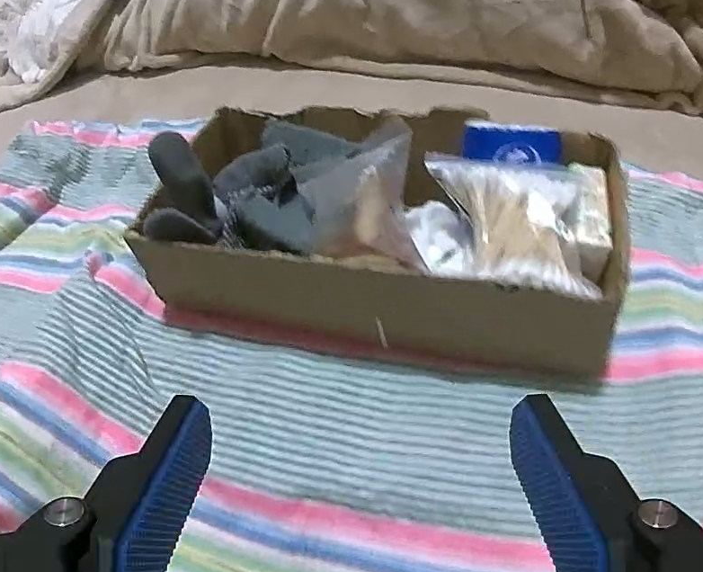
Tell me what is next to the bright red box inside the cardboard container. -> The box in there is blue, not red; a clear bag of cotton swabs is next to it.
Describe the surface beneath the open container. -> It is a wrinkled, multicolored striped cloth spread over a beige surface.
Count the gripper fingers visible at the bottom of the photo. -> Two
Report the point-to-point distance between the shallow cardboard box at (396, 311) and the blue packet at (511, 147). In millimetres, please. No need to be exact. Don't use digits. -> One hundred fourteen millimetres
